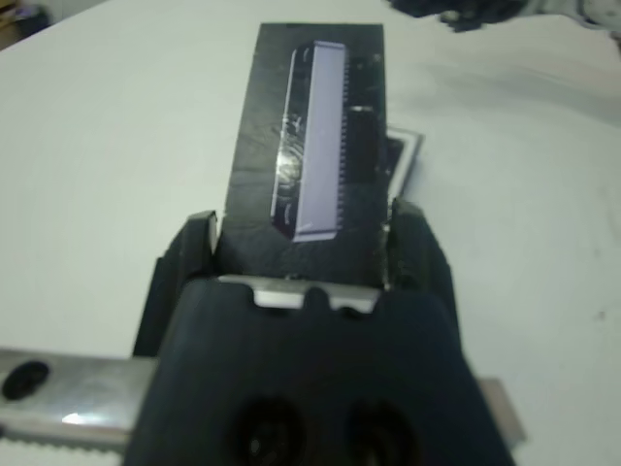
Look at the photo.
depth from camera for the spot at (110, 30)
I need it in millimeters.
About 425 mm

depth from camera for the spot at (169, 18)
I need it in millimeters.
About 441 mm

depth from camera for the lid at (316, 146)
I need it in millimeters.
About 109 mm

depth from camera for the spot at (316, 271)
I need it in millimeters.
About 90 mm

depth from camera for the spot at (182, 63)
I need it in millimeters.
About 361 mm

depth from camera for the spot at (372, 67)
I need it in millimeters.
About 122 mm

